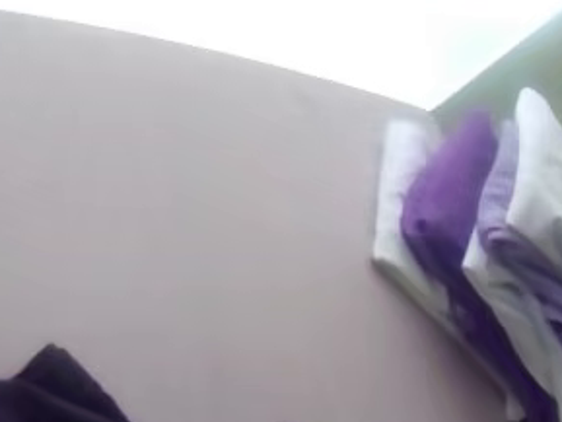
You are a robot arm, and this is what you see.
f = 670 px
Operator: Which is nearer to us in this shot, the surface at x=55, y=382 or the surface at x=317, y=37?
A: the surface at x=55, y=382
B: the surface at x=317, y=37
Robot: A
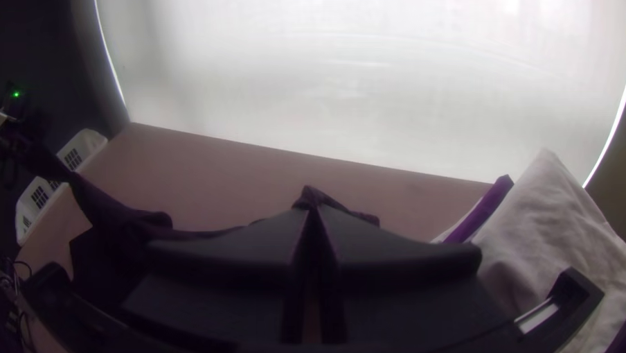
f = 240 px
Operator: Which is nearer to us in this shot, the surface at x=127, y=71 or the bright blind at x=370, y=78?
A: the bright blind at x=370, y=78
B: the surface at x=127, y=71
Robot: A
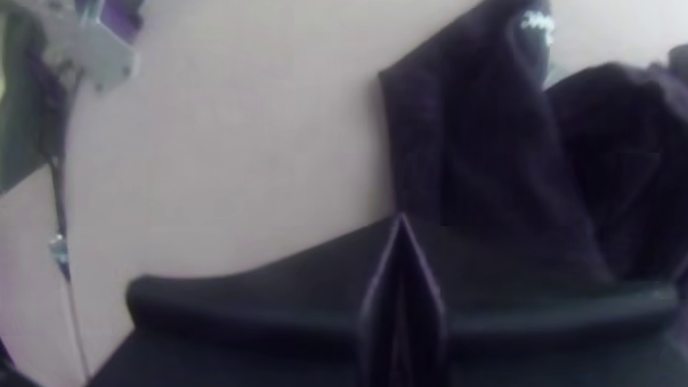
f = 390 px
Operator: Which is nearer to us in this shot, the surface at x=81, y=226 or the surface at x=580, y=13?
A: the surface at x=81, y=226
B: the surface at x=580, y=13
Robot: B
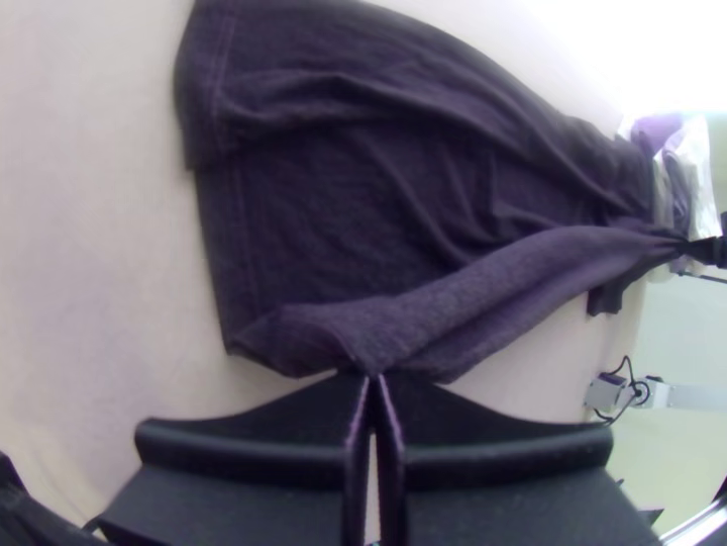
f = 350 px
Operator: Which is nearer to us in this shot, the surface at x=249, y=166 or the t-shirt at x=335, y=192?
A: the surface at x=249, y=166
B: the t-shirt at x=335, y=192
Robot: A
